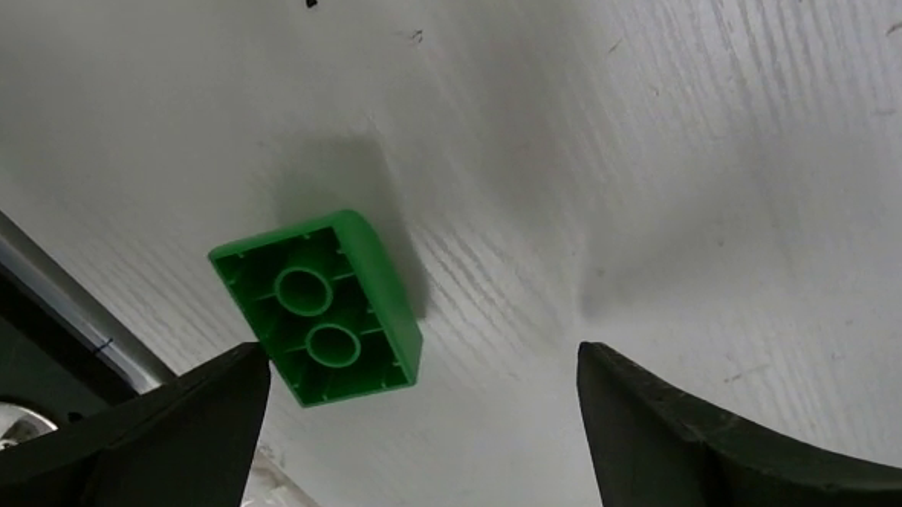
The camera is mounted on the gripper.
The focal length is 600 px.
If the jaws kept going straight ahead, would they pass within 3.7 centimetres of the green brick located at <323, 315>? Format: JSON -> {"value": true}
